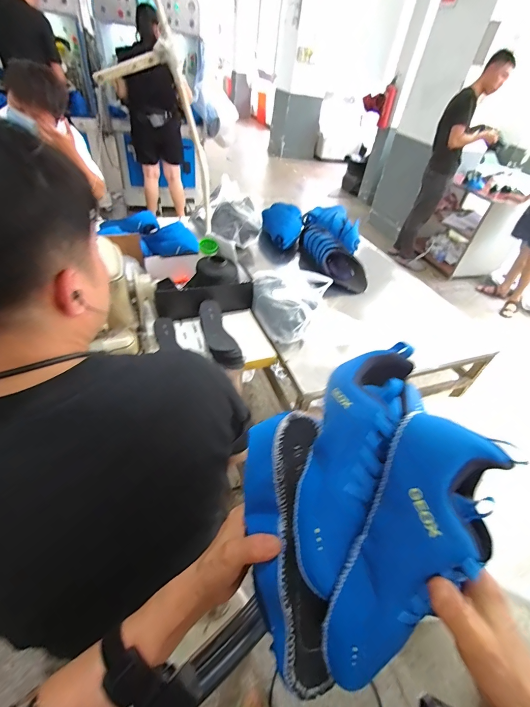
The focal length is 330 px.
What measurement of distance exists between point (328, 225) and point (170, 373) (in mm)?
1446

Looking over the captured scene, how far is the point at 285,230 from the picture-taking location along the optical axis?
1.513m

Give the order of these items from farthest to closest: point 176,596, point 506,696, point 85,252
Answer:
point 85,252, point 176,596, point 506,696

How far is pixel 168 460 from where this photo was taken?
456mm

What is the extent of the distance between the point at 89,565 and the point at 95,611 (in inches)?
2.08

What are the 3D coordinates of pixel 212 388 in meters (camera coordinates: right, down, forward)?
(-0.076, 0.051, 0.470)

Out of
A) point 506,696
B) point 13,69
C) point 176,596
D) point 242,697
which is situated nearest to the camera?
point 506,696

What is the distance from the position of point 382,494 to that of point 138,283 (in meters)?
0.766

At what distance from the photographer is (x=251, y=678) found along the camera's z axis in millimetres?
1046

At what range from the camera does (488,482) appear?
4.556ft

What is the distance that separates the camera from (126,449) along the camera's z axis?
16.91 inches

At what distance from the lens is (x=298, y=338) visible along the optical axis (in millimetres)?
1069

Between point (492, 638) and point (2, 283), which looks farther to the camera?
point (2, 283)

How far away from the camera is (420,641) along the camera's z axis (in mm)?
1186

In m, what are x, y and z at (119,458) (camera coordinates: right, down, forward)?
(-0.191, 0.138, 0.426)

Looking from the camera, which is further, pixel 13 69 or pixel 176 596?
pixel 13 69

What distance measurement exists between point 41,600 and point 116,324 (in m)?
0.597

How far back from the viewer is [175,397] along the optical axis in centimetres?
44.6

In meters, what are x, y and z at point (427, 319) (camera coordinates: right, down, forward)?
(1.236, -0.261, 2.475)

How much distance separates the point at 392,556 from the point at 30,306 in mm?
388

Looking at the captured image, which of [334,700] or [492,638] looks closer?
[492,638]

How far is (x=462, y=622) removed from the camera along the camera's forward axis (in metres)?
0.227
